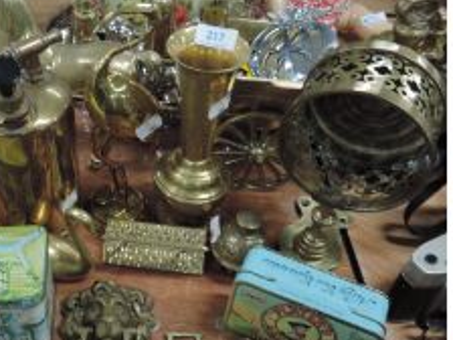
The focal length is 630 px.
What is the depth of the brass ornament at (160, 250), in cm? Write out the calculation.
Edges: (102, 240), (206, 252)
True span ≈ 13.0 cm
Apparent span = √((206 - 102)² + (252 - 240)²) = 105 px
Depth = focal length × true span / apparent span = 630 × 13.0 / 105 = 78.0 cm
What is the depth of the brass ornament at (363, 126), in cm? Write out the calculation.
Edges: (363, 43), (363, 212)
True span ≈ 17.8 cm
Apparent span = 212 - 43 = 169 px
Depth = focal length × true span / apparent span = 630 × 17.8 / 169 = 66.4 cm
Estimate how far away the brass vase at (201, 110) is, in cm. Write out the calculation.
Edges: (212, 24), (182, 224)
True span ≈ 24.1 cm
Apparent span = √((212 - 182)² + (224 - 24)²) = 202 px
Depth = focal length × true span / apparent span = 630 × 24.1 / 202 = 75.2 cm
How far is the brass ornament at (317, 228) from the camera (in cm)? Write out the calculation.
Edges: (281, 233), (342, 257)
True span ≈ 8.1 cm
Apparent span = √((342 - 281)² + (257 - 233)²) = 66 px
Depth = focal length × true span / apparent span = 630 × 8.1 / 66 = 77.3 cm
